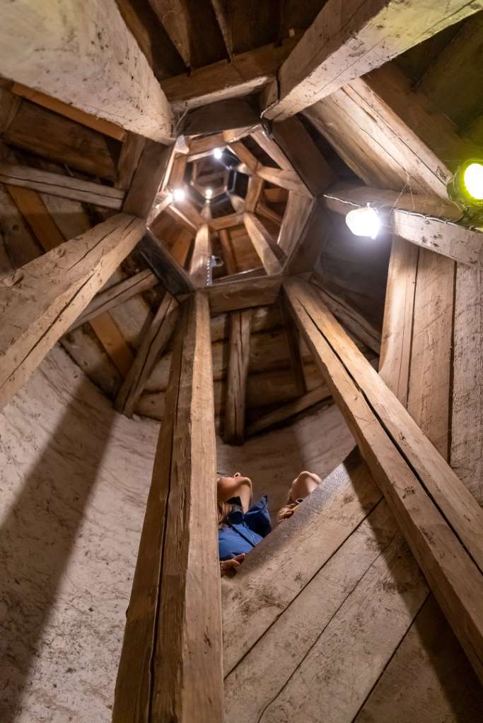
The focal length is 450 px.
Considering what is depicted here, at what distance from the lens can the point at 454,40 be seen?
203cm

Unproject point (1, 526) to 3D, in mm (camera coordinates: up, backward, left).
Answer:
(-796, -2189, 1156)

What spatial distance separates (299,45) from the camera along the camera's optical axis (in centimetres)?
216

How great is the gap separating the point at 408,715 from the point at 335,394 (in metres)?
1.36

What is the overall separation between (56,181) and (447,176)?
2.44 metres

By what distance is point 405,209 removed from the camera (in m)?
2.50

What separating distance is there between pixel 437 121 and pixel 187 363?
179cm

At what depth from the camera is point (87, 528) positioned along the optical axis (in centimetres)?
265

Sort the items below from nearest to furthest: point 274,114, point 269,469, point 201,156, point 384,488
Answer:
point 384,488 < point 274,114 < point 269,469 < point 201,156

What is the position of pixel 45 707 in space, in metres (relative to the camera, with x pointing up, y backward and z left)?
(-1.35, -1.78, 0.77)

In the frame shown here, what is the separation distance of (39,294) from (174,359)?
1331mm

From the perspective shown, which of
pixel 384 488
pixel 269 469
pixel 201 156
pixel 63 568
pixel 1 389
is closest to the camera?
pixel 1 389

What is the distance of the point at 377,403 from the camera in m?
2.10

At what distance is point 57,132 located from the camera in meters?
3.09

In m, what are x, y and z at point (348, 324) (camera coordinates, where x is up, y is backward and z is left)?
(0.31, -3.82, -0.91)

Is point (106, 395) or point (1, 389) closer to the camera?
point (1, 389)

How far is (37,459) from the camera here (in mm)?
2670

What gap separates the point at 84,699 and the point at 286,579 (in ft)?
3.59

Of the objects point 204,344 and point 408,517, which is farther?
point 204,344

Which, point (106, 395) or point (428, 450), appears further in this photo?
point (106, 395)

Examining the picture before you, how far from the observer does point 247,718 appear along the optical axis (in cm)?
118

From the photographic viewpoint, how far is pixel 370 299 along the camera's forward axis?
166 inches

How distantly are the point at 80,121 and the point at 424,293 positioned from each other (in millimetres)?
2463
